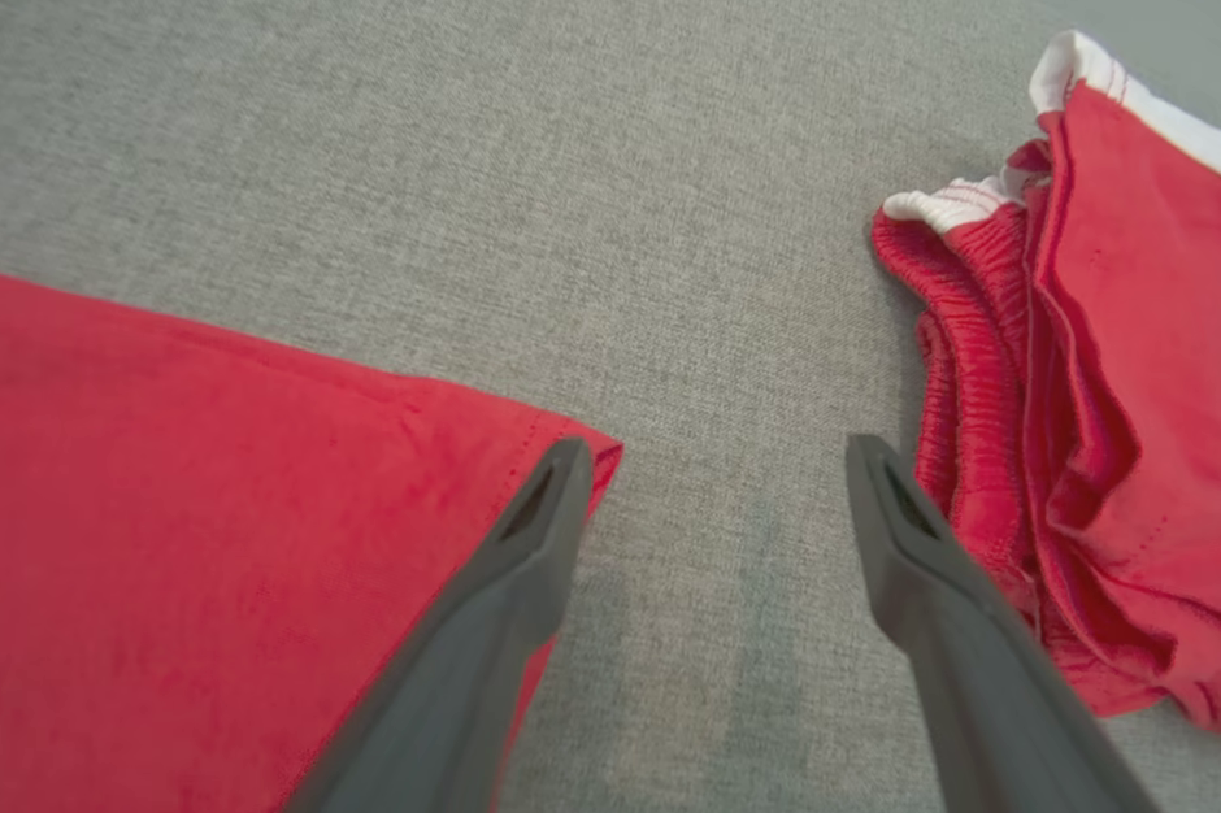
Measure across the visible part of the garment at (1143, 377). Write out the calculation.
Physical span ≈ 17.7 cm
Edges: (1077, 34), (1212, 728)
Span in the image = sqrt((1212 - 1077)^2 + (728 - 34)^2) = 707 px
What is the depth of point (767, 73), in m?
0.192
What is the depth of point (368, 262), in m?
0.141
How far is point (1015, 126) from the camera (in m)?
0.222
